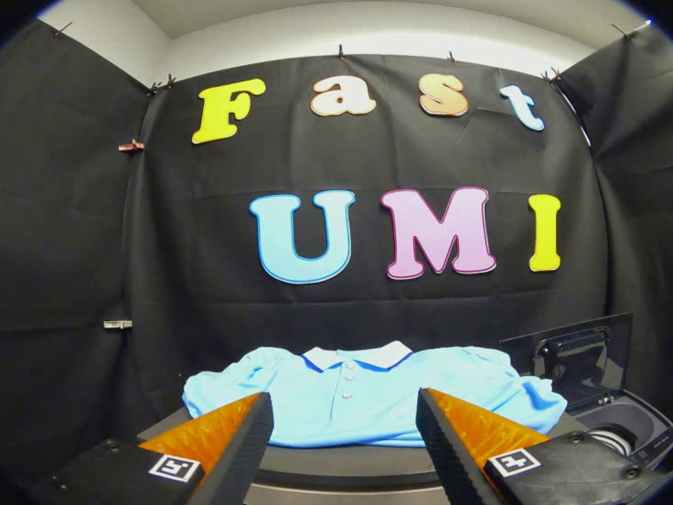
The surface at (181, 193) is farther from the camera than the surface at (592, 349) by twenty-one inches.
